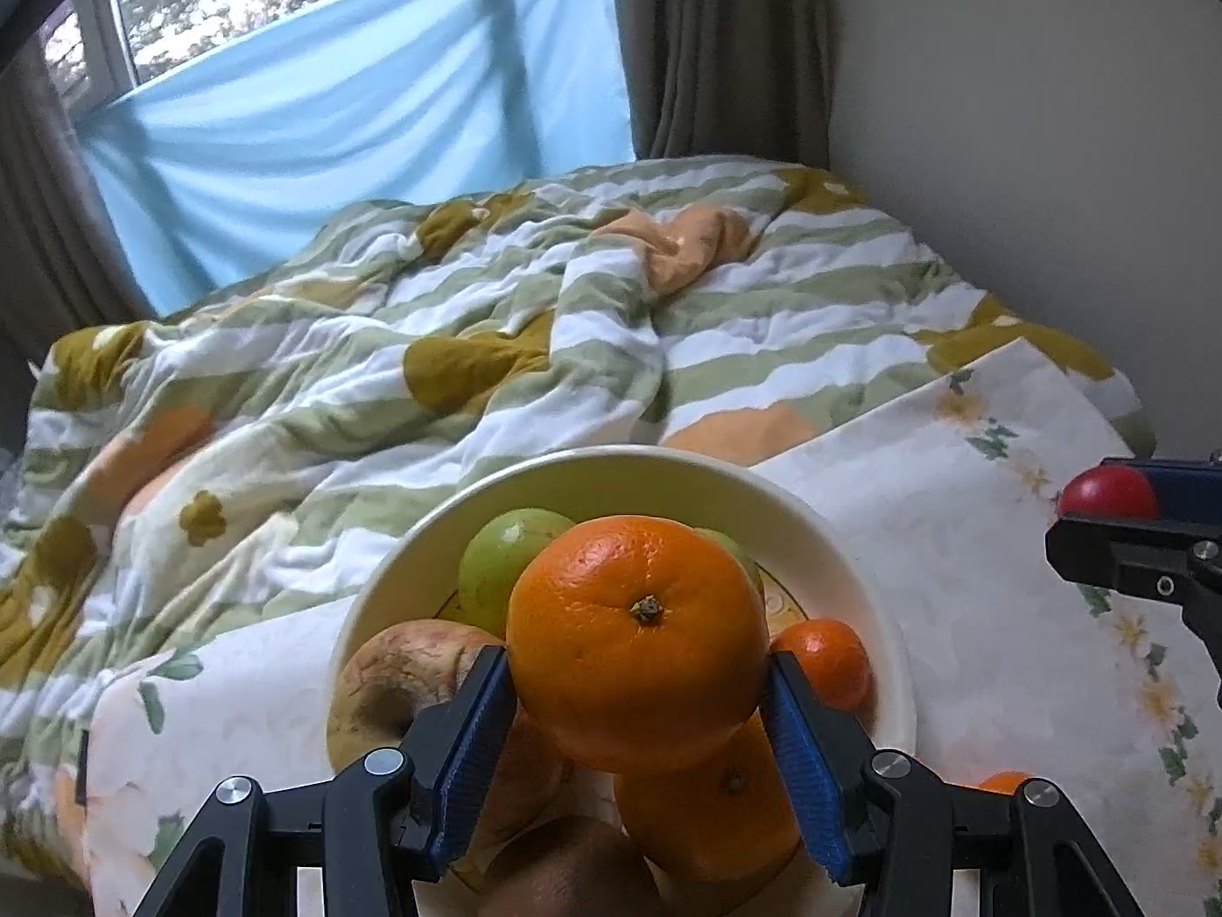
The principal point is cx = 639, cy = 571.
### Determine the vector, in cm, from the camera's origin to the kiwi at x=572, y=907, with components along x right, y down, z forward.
(-1.6, 9.3, 10.5)

